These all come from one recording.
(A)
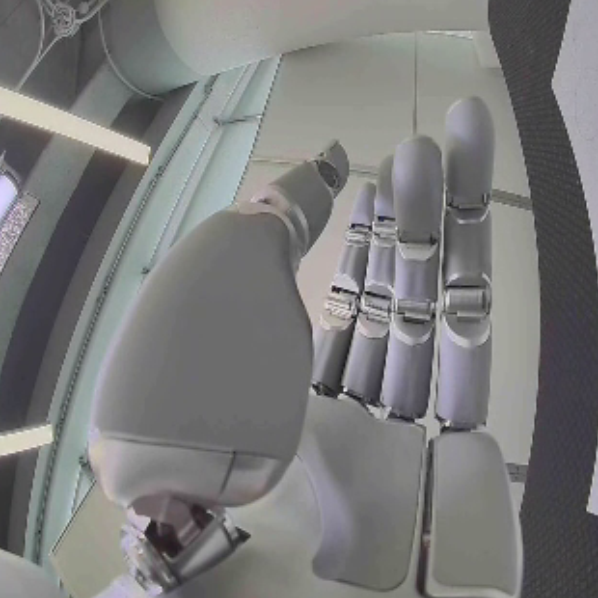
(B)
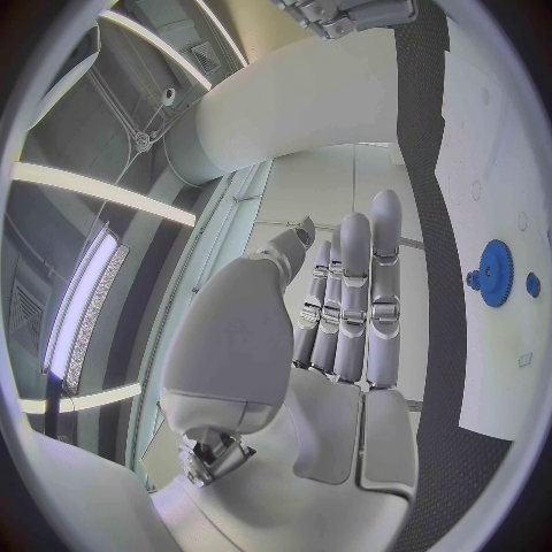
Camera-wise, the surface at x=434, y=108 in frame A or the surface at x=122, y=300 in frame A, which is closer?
surface at x=434, y=108 in frame A
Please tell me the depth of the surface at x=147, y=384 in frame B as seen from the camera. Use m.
1.31
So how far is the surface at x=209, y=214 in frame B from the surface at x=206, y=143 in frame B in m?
0.70
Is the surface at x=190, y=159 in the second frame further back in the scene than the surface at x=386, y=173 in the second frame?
yes
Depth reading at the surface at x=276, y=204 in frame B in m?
1.62
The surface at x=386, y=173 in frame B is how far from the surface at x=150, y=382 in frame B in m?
3.24
